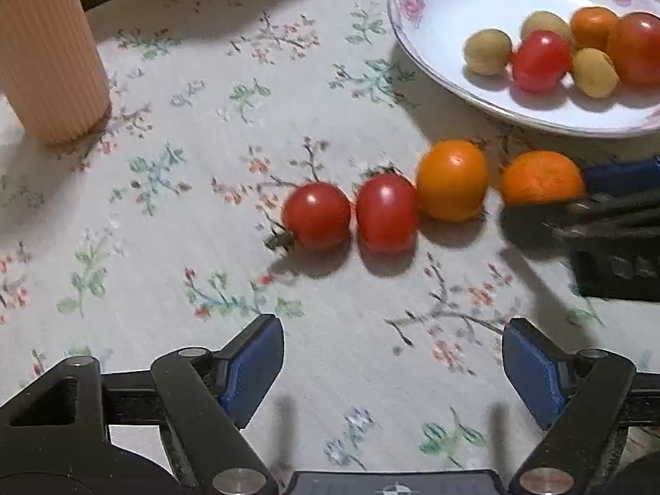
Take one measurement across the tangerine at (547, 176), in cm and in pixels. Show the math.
Real span ~ 3.6 cm
Edge pixels: (499, 179), (581, 174)
Span in the image = sqrt((581 - 499)**2 + (179 - 174)**2) = 82 px
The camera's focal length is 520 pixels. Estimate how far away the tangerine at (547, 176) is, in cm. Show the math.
Distance = focal length * real span / span in the image = 520 * 3.6 / 82 = 22.8 cm
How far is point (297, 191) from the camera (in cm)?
21.0
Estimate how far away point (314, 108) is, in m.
0.271
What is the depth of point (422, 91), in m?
0.280
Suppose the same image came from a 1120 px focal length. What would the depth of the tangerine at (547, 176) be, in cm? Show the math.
Distance = focal length * real span / span in the image = 1120 * 3.6 / 82 = 49.2 cm
